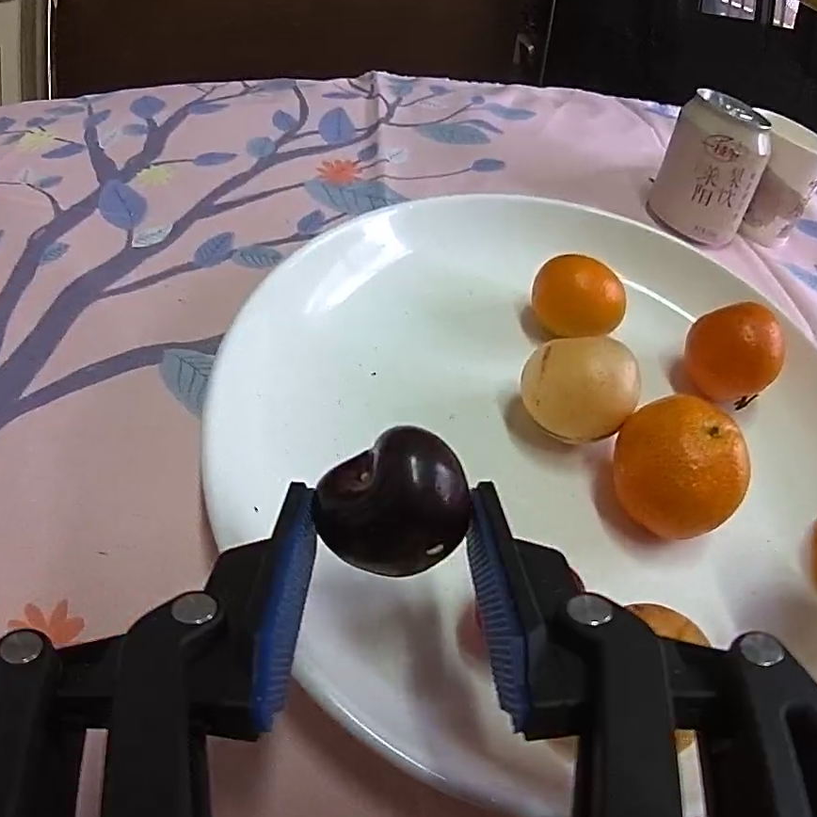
- If the gripper were directly over the dimpled tangerines at pixel 681,478 but should be over the dark glossy plum, which way should it shift to correct the error, right or left?
a. right
b. left
- b
- Which way does the dark glossy plum slide in the picture if it's pulled away from the dimpled tangerines at pixel 681,478, right or left?
a. left
b. right
- a
